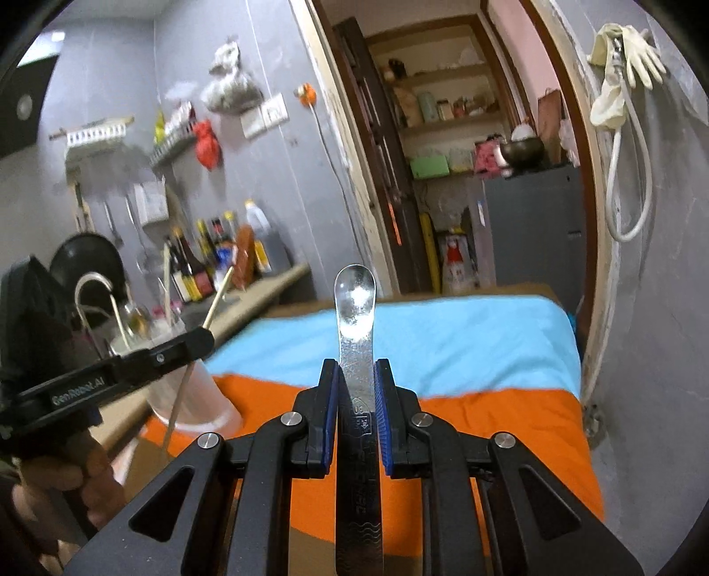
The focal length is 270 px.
The steel spoon at (356, 306) lies at roughly 5.6 inches from the camera.
The distance from the camera to the spot at pixel (458, 487) comes out to 1.9 inches.
The holder at (191, 399) has a depth from the camera of 9.1 inches.
The distance from the camera to the spot at pixel (522, 102) is 44.8 inches.
The distance from the camera to the spot at pixel (379, 295) is 33.3 inches.
